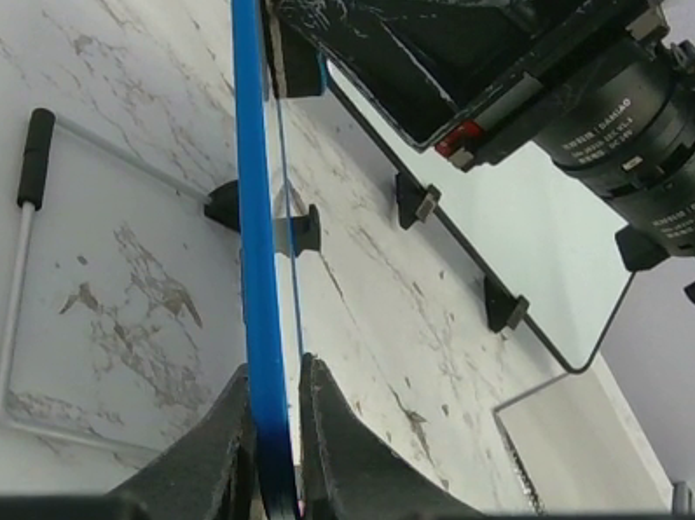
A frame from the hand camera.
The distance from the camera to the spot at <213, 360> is 0.33m.
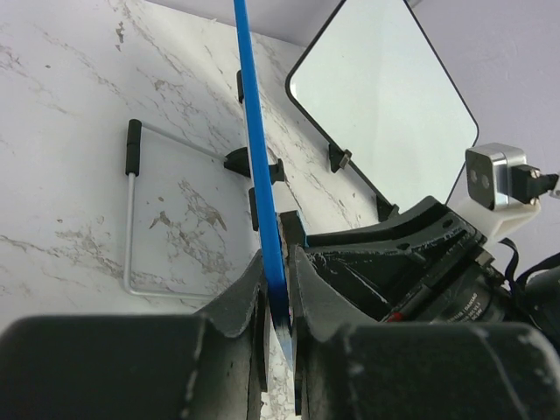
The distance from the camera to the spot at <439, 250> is 0.23m.
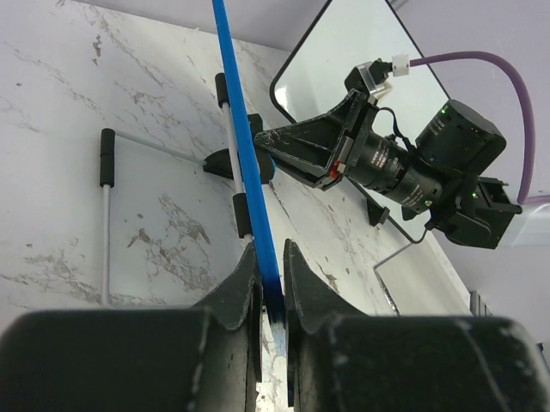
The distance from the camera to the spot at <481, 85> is 0.74m.
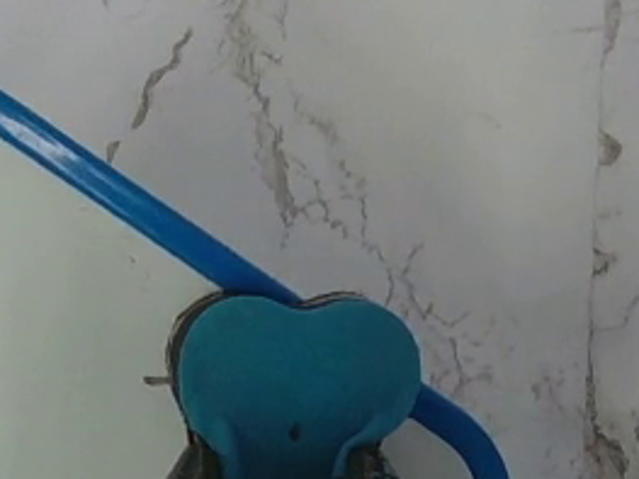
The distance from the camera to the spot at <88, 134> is 0.28m.
